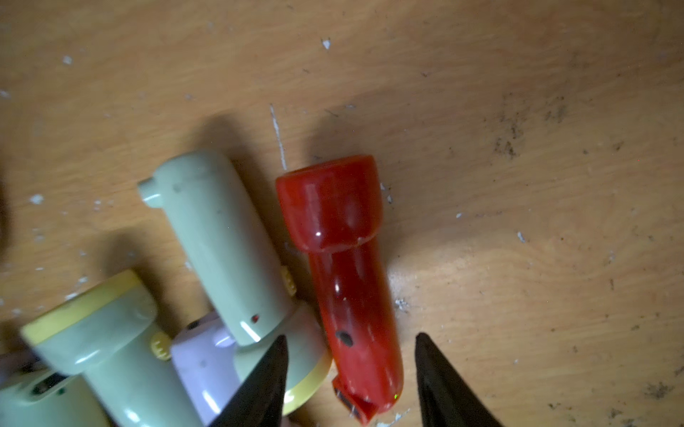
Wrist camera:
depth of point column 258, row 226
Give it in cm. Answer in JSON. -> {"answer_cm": 11.9}
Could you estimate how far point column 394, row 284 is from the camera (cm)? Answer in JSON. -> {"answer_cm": 14.0}
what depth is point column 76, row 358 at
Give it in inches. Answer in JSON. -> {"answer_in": 4.6}
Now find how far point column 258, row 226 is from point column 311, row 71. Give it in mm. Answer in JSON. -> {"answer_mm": 78}
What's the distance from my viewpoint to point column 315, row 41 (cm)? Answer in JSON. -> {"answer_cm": 12.0}
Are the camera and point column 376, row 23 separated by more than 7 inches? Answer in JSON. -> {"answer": false}
